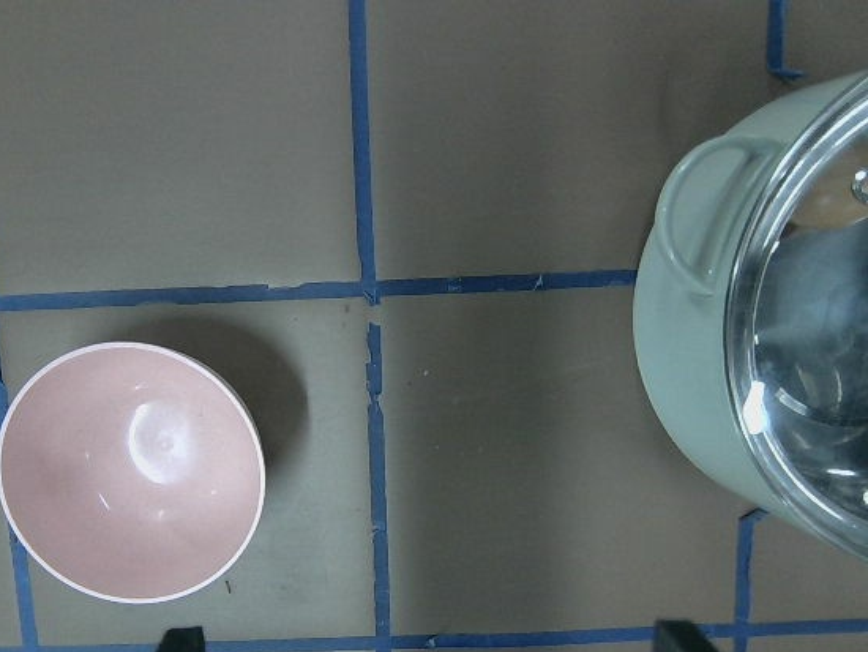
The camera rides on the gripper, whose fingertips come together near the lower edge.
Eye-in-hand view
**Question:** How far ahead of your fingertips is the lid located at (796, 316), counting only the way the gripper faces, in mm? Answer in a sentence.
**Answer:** Only counting the approach direction, the lid located at (796, 316) is forward of the fingertip plane by 257 millimetres.

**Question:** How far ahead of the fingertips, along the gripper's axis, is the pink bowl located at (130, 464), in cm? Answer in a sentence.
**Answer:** To be level with the pink bowl located at (130, 464), the gripper must still advance 30 centimetres.

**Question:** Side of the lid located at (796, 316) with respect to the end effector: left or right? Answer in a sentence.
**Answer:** Aligning the TCP with the lid located at (796, 316) requires a shift to the right.

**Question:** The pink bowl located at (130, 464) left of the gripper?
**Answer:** yep

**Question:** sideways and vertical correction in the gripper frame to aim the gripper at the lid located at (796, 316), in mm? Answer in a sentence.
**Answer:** The in-plane displacement from the gripper axis to the lid located at (796, 316) amounts to 224 millimetres to the right and 65 millimetres up.

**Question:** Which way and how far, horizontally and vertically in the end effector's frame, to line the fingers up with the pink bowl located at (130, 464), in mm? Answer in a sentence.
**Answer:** The in-plane displacement from the gripper axis to the pink bowl located at (130, 464) amounts to 164 millimetres to the left and 29 millimetres down.

